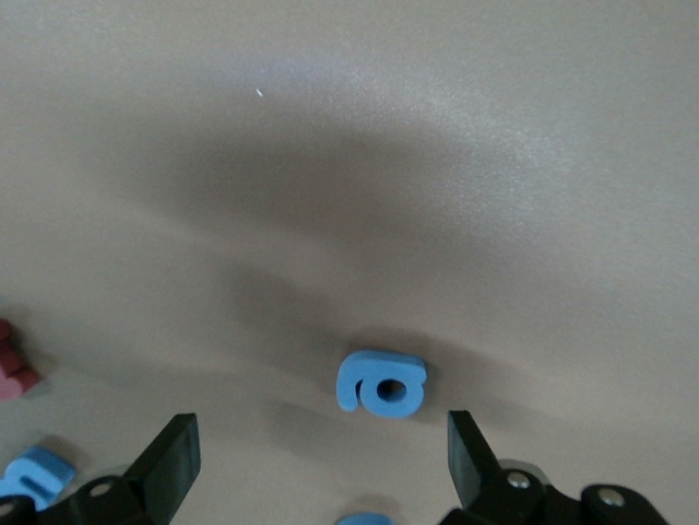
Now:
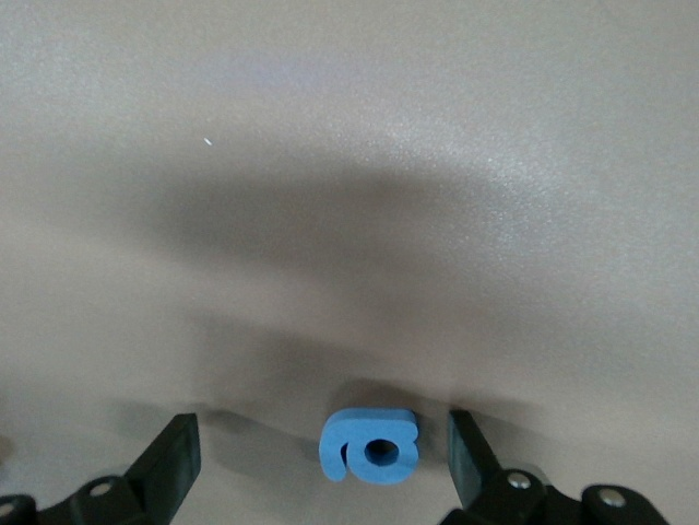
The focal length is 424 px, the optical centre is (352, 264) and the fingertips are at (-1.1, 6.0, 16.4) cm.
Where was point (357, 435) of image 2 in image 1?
[372, 374]
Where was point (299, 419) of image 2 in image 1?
[317, 356]
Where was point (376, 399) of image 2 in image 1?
[389, 344]
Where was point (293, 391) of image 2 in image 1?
[308, 333]
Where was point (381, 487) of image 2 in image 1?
[388, 419]
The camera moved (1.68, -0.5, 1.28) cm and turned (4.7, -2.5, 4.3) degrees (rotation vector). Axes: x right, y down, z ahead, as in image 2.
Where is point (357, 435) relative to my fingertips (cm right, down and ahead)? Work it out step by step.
Match in image 1: (372, 374)
Lens distortion: small
Without the rotation = (372, 374) rotated by (-4.7, 2.5, -4.3) degrees = (401, 410)
Disparity in x = 401 − 357 = 44 px
Pixels from centre = 401 − 352 = 49 px
Depth = (focal length × move right − pixels from centre × move ahead) / disparity = (424 × 1.68 − 49 × 1.28) / 44 = (712.32 − 62.72) / 44 = 649.6 / 44 = 14.8 cm
Right of the camera = (x − centre x) × depth / focal length = (357 − 352) × 14.8 / 424 = 0.2 cm
Down from the camera = (y − centre y) × depth / focal length = (435 − 264) × 14.8 / 424 = 6.0 cm
Offset = (right, down, depth) − fingertips = (0.2, 6.0, 14.8) − (-1.1, 6.0, 16.4) = (1.3, 0.0, -1.6) cm
Would closing now pinch that exact spot? yes
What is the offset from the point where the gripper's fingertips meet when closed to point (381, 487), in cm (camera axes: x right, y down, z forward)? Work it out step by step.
Match in image 1: (388, 419)
Lens distortion: small
Without the rotation = (388, 419) rotated by (-4.7, 2.5, -4.3) degrees = (422, 457)
Disparity in x = 422 − 381 = 41 px
Pixels from centre = 422 − 352 = 70 px
Depth = (focal length × move right − pixels from centre × move ahead) / disparity = (424 × 1.68 − 70 × 1.28) / 41 = (712.32 − 89.6) / 41 = 622.72 / 41 = 15.2 cm
Right of the camera = (x − centre x) × depth / focal length = (381 − 352) × 15.2 / 424 = 1.0 cm
Down from the camera = (y − centre y) × depth / focal length = (487 − 264) × 15.2 / 424 = 8.0 cm
Offset = (right, down, depth) − fingertips = (1.0, 8.0, 15.2) − (-1.1, 6.0, 16.4) = (2.1, 2.0, -1.2) cm
Would closing now pinch that exact spot? no
